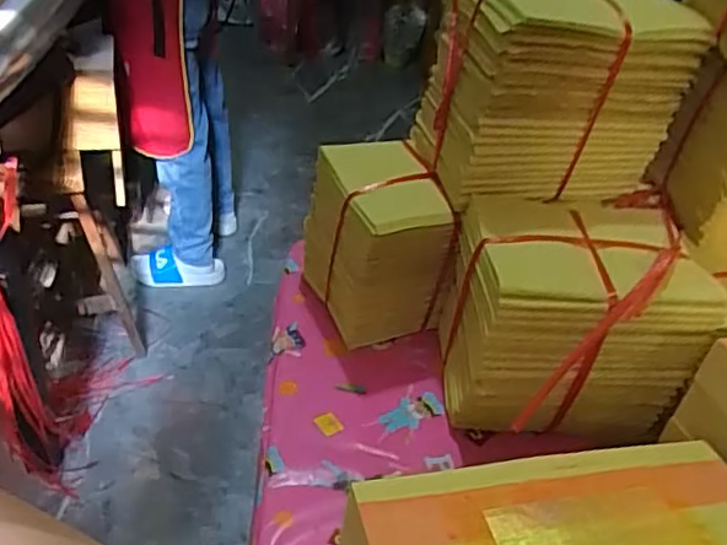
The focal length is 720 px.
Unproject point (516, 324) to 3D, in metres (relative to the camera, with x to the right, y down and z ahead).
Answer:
(0.107, 0.037, 0.515)

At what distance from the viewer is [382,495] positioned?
0.40 meters

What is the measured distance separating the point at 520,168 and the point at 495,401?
184mm

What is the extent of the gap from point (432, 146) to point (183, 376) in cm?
112.3

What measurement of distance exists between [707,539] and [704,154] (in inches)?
12.52

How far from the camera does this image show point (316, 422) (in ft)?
1.92

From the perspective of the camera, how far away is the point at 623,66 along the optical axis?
54.2cm

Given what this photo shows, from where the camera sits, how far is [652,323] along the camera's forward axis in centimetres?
51.7

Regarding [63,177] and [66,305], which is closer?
[63,177]

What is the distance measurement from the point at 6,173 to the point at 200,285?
79.6 centimetres

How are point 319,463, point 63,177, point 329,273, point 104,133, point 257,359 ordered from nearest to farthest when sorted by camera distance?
1. point 319,463
2. point 329,273
3. point 63,177
4. point 104,133
5. point 257,359

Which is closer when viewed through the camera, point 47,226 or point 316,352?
point 316,352

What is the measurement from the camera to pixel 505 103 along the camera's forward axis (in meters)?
0.54

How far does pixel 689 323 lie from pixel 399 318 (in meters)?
0.25

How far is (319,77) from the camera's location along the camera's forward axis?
2.71m

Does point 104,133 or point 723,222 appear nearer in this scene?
point 723,222

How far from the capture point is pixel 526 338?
1.716 feet

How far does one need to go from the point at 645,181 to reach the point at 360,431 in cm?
32.7

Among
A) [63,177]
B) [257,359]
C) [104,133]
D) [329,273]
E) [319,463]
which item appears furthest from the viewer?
[257,359]

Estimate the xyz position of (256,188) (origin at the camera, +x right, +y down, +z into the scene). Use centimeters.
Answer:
(-32.1, -24.9, 213.9)

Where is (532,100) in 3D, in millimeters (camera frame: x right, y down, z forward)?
(123, -126, 542)

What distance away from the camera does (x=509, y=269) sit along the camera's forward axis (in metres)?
0.55

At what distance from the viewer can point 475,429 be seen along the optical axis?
1.957 feet
